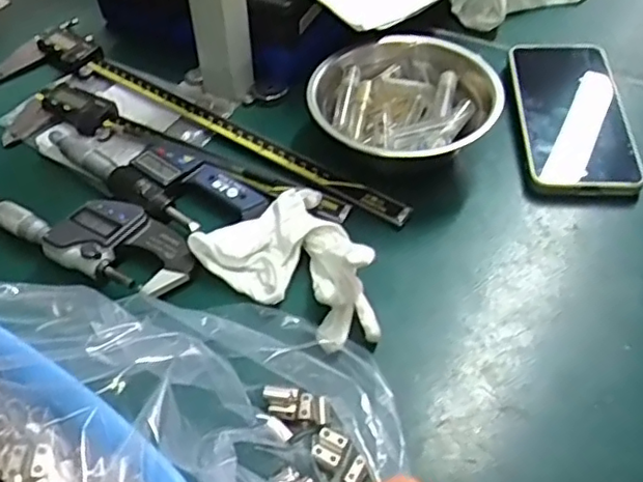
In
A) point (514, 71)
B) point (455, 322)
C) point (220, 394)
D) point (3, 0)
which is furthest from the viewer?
point (3, 0)

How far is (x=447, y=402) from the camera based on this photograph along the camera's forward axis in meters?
0.349

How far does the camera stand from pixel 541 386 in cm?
35.2

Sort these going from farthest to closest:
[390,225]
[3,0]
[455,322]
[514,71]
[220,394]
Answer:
[3,0], [514,71], [390,225], [455,322], [220,394]

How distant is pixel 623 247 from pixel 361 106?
0.632ft

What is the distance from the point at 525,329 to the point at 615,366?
0.049 meters

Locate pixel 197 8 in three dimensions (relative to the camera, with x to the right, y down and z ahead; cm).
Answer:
(-9.0, -16.8, 46.3)

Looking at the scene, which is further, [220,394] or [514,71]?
[514,71]

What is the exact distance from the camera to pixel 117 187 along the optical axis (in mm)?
439

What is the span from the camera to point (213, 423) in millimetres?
292

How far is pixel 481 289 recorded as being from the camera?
0.394 metres

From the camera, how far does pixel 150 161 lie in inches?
17.73

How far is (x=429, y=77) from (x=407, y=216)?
0.128 metres

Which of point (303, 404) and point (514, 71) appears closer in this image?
point (303, 404)

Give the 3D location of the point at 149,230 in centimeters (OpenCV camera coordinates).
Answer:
(-11.3, -0.7, 41.6)

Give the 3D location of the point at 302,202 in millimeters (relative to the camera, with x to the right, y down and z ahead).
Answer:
(-13, -25, 412)

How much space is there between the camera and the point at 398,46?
486 millimetres

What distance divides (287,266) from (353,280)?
0.041 metres

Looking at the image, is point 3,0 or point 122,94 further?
point 3,0

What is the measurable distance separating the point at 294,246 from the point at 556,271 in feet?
0.529

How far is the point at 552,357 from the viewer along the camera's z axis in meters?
0.362

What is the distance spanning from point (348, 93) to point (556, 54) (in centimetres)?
19.3

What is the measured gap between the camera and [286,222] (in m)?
0.400
